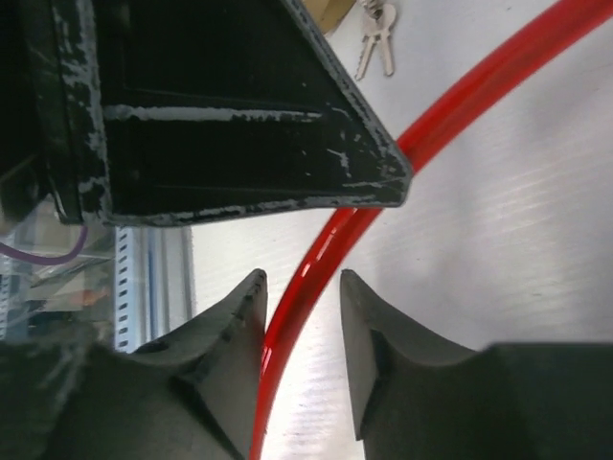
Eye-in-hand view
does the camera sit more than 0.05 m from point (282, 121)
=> yes
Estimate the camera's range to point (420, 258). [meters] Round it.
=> 0.17 m
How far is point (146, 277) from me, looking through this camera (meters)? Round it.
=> 0.32 m
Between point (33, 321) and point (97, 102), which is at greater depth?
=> point (33, 321)
